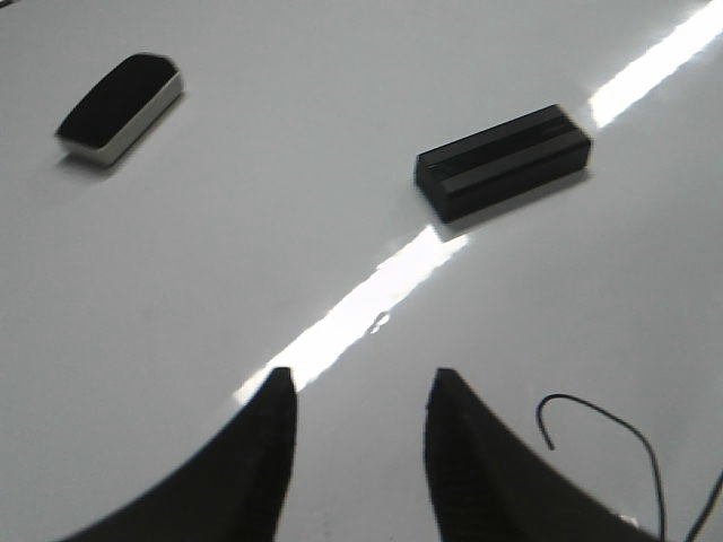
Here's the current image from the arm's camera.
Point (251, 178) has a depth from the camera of 43.9 cm.
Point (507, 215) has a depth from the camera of 39.5 cm.
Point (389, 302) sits 35.9 cm from the camera.
